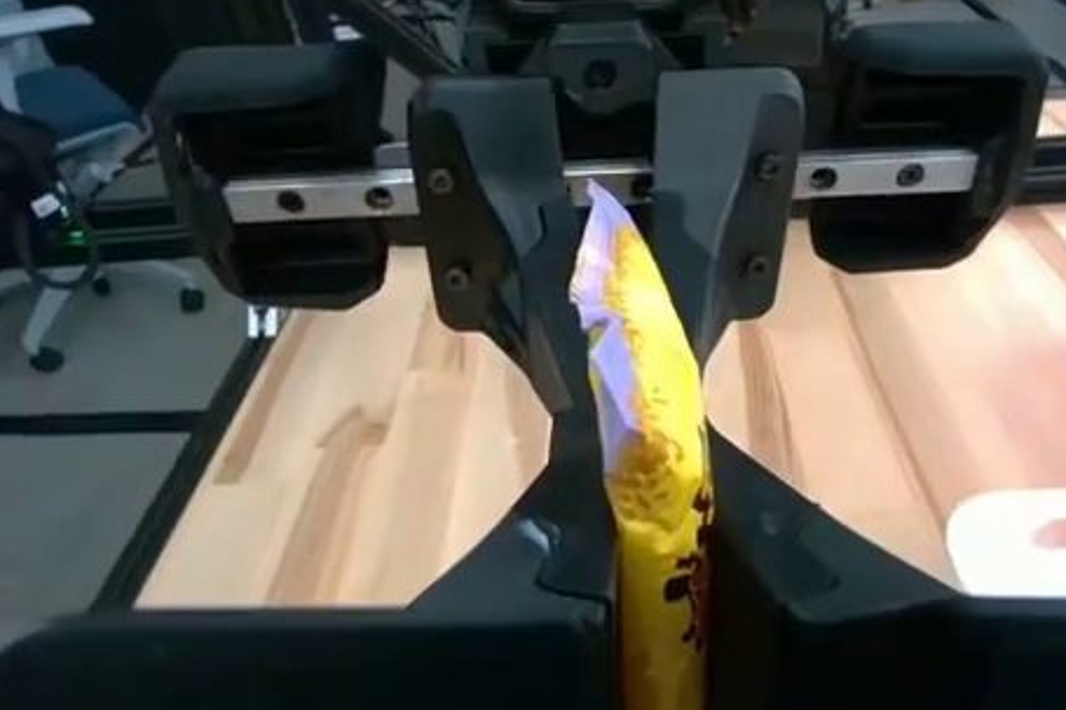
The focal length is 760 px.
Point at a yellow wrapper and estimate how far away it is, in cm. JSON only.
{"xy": [645, 373], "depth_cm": 8.5}
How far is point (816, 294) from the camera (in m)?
0.498
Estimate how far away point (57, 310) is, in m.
2.079
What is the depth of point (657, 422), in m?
0.078
